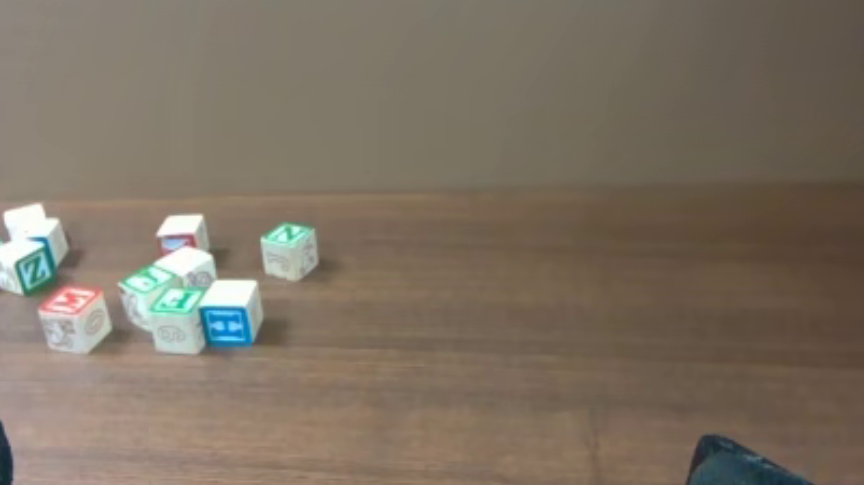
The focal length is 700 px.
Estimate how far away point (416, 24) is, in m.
0.569
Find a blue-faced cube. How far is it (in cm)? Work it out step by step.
Pixel: (22, 264)
Opposite edges: (13, 243), (33, 293)
Apparent size = sqrt((33 - 13)^2 + (293 - 243)^2) = 54 px
Actual size ≈ 4.0 cm
Distance from the camera = focal length * actual size / apparent size = 700 * 4.0 / 54 = 51.9 cm
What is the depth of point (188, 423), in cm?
38.0
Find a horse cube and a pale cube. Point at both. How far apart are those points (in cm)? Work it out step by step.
Horse cube: at (233, 311), depth ≈ 42.9 cm
Pale cube: at (175, 311), depth ≈ 42.7 cm
Gap in the image plane ≈ 3.5 cm
Depth gap = 42.9 - 42.7 = 0.2 cm
Distance = sqrt(gap in the image plane^2 + depth gap^2) = sqrt(3.5^2 + 0.2^2) = 3.5 cm
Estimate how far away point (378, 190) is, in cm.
64.0
